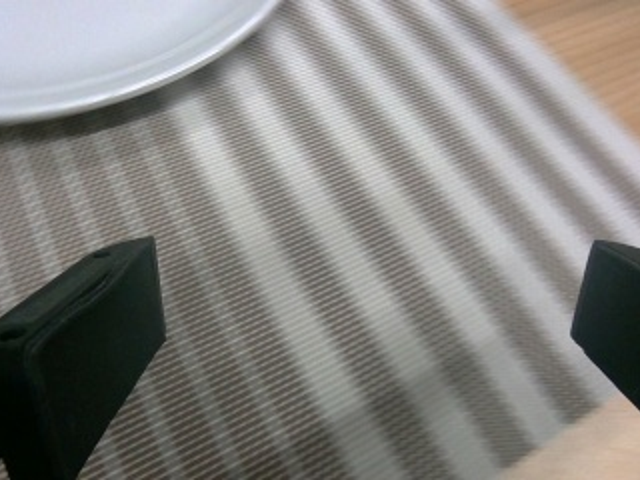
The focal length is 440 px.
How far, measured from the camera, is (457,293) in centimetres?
13.0

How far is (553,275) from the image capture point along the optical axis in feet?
0.44

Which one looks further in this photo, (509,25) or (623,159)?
(509,25)

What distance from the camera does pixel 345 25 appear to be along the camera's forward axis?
18.0cm

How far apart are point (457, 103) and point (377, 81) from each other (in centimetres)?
3.2

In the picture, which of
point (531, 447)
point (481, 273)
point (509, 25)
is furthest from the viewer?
point (509, 25)

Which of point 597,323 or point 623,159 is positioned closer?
point 597,323

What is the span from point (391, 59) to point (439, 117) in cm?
3.3

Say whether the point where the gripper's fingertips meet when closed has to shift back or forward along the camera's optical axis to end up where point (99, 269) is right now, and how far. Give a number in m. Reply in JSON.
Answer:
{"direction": "back", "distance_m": 0.039}

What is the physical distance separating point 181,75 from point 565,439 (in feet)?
0.51

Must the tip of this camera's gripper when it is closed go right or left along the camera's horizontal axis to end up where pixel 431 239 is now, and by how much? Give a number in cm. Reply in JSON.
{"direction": "right", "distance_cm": 2.4}

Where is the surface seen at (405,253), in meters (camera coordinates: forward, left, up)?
(0.135, -0.027, -0.004)

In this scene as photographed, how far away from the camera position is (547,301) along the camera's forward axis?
13.1 cm

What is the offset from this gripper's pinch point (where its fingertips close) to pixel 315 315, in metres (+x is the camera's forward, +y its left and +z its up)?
(0.012, 0.013, -0.014)

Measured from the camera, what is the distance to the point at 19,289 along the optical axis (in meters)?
0.12

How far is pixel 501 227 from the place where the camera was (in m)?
0.14

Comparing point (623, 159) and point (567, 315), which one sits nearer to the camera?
point (567, 315)

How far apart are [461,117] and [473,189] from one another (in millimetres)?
32

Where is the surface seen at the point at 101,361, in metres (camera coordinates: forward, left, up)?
(0.068, 0.034, -0.019)

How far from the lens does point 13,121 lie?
130mm

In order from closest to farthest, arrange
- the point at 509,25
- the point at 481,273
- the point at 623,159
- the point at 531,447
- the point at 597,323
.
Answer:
1. the point at 597,323
2. the point at 531,447
3. the point at 481,273
4. the point at 623,159
5. the point at 509,25

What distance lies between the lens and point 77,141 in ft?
0.48

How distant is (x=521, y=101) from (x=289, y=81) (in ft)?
0.30

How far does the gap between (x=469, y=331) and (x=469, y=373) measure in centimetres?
1.2

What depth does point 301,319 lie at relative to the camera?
0.12 metres

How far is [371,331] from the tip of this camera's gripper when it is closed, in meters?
0.02

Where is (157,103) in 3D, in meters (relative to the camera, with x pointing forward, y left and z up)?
(0.156, 0.058, 0.049)
